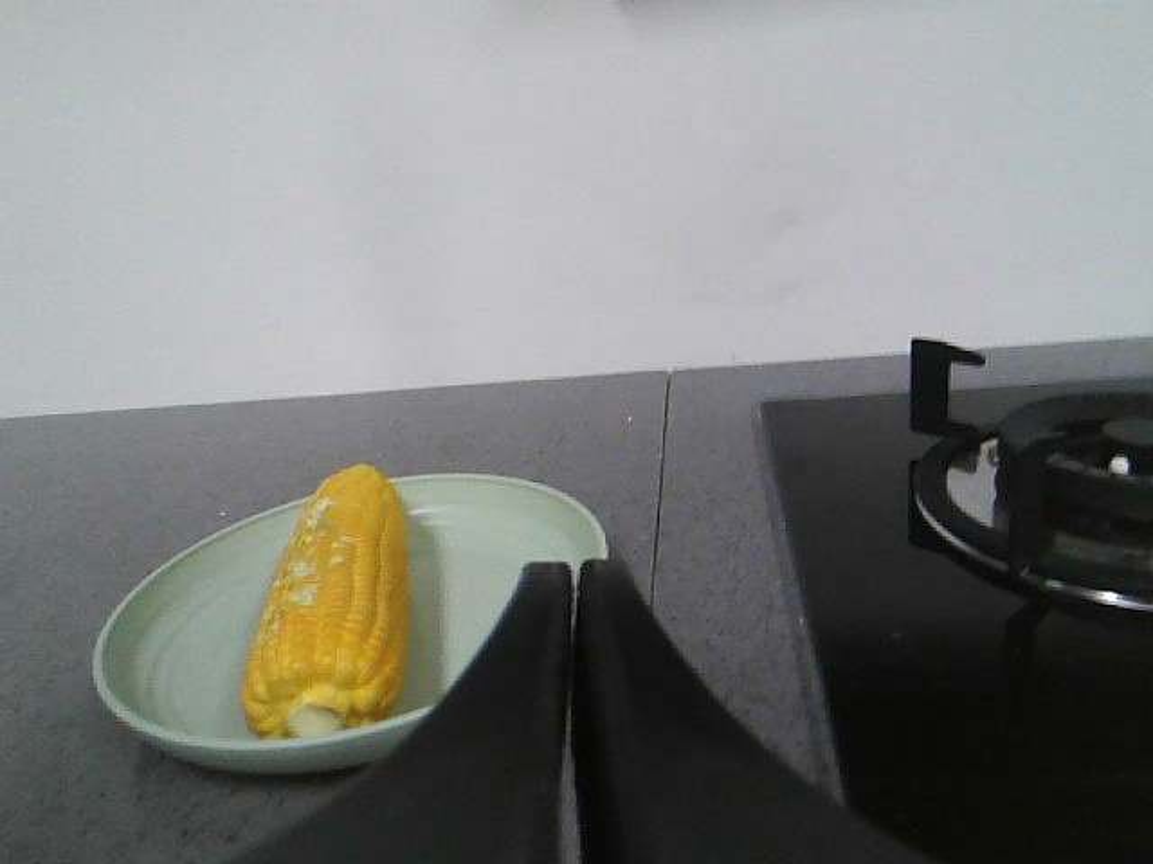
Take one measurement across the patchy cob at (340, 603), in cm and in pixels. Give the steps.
Physical span ~ 5.0 cm
Opposite edges: (268, 597), (410, 610)
Apparent span = sqrt((410 - 268)**2 + (610 - 597)**2) = 143 px
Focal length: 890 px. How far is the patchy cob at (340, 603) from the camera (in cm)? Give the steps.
Distance from the camera = focal length * physical span / apparent span = 890 * 5.0 / 143 = 31.1 cm
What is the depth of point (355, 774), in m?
0.268
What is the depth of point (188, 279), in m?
0.692
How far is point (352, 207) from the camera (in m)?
0.657
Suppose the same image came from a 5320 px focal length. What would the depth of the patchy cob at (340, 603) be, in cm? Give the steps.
Distance from the camera = focal length * physical span / apparent span = 5320 * 5.0 / 143 = 186.0 cm
